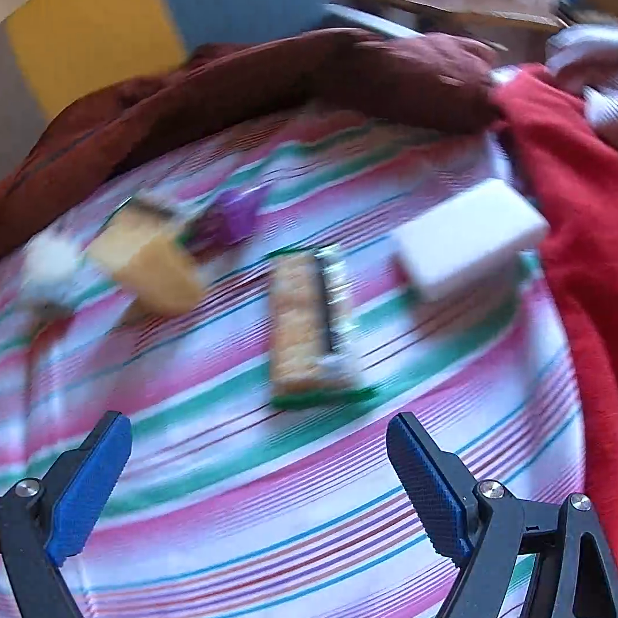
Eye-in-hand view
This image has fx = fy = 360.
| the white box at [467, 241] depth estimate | 0.180 metres |
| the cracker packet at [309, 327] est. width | 0.048 metres |
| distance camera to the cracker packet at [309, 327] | 0.196 metres |
